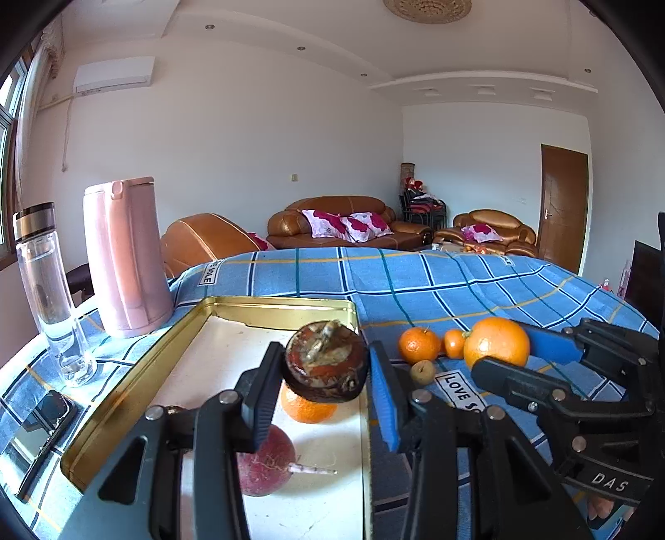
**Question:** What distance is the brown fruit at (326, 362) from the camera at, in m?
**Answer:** Approx. 0.101 m.

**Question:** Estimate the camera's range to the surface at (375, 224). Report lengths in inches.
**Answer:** Approx. 117.5 in.

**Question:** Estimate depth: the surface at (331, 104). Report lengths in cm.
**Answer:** Approx. 281.4 cm.

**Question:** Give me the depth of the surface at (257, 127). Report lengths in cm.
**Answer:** Approx. 228.5 cm.

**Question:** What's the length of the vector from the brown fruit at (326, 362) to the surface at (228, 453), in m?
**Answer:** Approx. 0.056 m.

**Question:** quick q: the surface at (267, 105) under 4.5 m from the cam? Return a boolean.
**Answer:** True

